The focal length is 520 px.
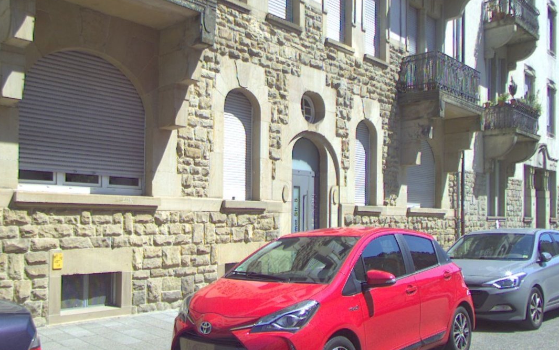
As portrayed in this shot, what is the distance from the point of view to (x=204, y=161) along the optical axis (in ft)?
29.4

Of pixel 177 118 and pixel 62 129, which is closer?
pixel 62 129

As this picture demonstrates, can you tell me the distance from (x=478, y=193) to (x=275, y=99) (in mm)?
10442

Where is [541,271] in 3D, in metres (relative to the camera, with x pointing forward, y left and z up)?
(8.53, -3.85, -1.42)

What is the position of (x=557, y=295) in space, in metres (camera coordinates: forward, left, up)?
(8.86, -4.24, -1.81)

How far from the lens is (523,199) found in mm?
21839

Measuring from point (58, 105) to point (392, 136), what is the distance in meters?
9.09

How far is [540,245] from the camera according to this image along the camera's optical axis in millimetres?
8999

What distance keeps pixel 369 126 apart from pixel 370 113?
0.50 meters

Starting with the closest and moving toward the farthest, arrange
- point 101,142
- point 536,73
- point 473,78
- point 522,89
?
point 101,142, point 473,78, point 522,89, point 536,73

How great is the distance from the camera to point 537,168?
23579 mm

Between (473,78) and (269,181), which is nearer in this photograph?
(269,181)

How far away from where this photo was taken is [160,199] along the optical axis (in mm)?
8013

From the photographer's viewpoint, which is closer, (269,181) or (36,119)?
(36,119)

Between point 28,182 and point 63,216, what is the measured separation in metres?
0.66

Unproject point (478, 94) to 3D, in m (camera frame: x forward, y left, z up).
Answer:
(18.72, -6.39, 2.48)

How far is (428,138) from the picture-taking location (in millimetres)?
14701

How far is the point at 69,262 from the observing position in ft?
22.3

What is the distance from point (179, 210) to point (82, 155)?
184cm

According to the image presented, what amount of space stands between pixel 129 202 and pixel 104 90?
5.53 feet

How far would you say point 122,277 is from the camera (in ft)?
24.6

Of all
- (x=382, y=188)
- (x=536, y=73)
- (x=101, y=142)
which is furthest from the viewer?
(x=536, y=73)

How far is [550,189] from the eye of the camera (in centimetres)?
2486
